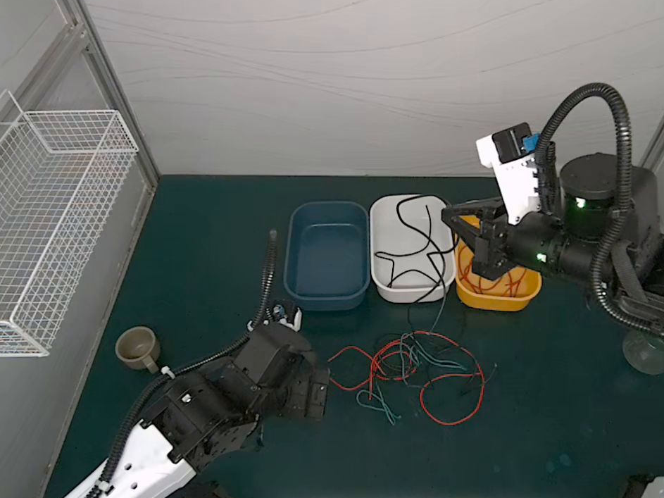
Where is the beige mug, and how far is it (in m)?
(136, 347), 0.930 m
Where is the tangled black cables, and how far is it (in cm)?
(369, 429), 86.2 cm
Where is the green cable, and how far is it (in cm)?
(406, 422), 86.8 cm
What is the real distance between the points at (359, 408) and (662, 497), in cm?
45.2
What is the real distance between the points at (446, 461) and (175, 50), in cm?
89.0
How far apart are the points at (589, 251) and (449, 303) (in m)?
0.598
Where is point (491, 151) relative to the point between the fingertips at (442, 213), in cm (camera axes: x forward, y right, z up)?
-9.1, 3.7, 5.9
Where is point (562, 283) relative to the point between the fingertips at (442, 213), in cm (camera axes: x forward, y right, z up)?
-12.0, 9.6, -6.7
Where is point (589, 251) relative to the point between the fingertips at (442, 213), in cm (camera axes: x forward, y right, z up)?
-16.7, 10.2, -3.6
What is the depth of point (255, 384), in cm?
54.2
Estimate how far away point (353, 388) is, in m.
0.884
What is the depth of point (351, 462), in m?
0.828
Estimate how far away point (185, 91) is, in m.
1.069
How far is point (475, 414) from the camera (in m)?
0.861
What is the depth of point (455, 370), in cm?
92.9
